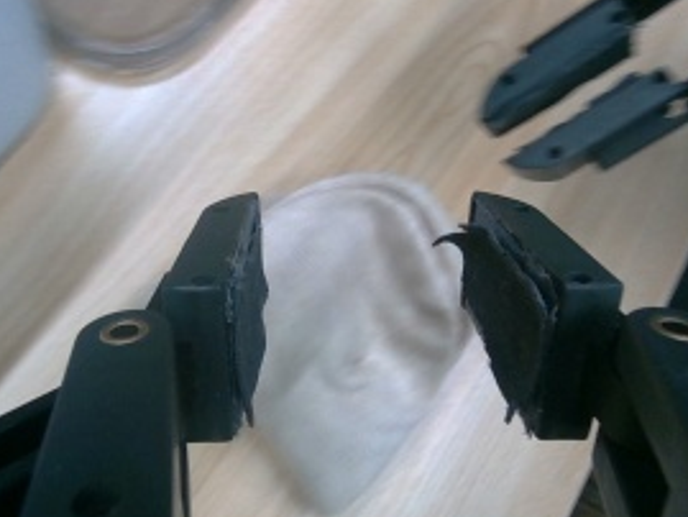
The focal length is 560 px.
sensor-to-point at (323, 83) distance (millimeters): 210
sensor-to-point at (111, 177) distance (millimeters): 181
sensor-to-point at (592, 282) distance (millimeters): 78
